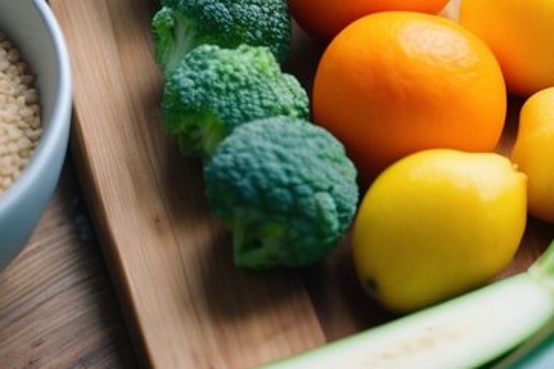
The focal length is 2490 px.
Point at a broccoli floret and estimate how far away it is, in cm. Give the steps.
Pixel: (282, 192)
Edge pixels: (242, 124), (320, 261)
Apparent span = √((320 - 242)² + (261 - 124)²) = 158 px
Real span ≈ 5.3 cm
Distance = focal length · real span / apparent span = 2490 · 5.3 / 158 = 83.5 cm
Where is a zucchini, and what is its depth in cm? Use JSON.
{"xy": [415, 351], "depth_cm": 82.3}
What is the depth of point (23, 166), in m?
0.844
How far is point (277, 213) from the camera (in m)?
0.836
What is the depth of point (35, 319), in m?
0.868
